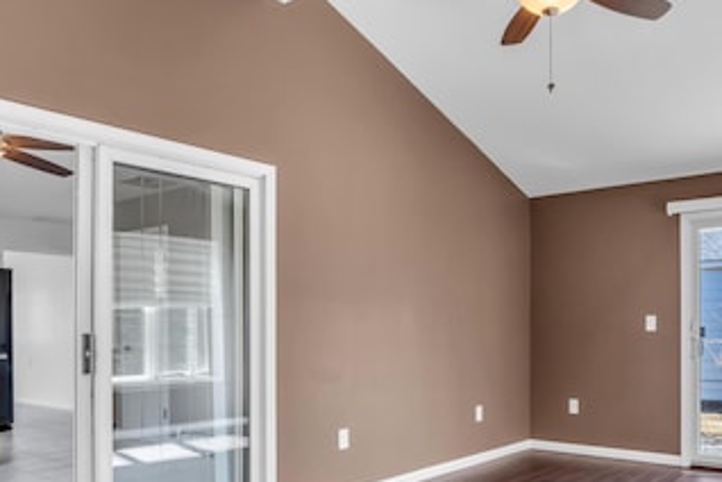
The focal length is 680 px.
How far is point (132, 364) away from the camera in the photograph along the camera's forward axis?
3.45m

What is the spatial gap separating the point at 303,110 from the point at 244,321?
1.31 meters

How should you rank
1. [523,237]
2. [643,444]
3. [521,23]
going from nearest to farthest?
[521,23]
[643,444]
[523,237]

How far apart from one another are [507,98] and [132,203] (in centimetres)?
266

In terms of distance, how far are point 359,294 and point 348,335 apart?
287mm

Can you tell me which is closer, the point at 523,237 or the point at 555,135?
the point at 555,135

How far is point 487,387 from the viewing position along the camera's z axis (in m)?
5.45

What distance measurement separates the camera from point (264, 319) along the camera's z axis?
12.8ft

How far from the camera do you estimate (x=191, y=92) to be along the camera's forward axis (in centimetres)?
373

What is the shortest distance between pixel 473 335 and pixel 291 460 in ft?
6.68

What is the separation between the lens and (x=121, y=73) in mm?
3473

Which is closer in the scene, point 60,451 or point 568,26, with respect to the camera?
point 568,26

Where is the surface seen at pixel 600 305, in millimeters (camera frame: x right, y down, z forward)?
(2058, 547, 5534)

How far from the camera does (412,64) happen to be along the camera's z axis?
4.84 m

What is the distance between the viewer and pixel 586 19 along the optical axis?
12.7 ft

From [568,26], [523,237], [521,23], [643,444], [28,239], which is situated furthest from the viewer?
[28,239]

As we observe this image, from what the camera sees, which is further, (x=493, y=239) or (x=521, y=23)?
(x=493, y=239)

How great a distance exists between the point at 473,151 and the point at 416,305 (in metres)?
1.46

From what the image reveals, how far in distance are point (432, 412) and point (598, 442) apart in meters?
1.64

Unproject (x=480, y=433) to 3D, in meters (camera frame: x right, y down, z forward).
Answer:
(0.98, 1.58, 5.33)

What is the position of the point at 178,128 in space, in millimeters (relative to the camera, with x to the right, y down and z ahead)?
(-871, -530, 3655)

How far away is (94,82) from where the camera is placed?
3.38m

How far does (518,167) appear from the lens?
5743mm
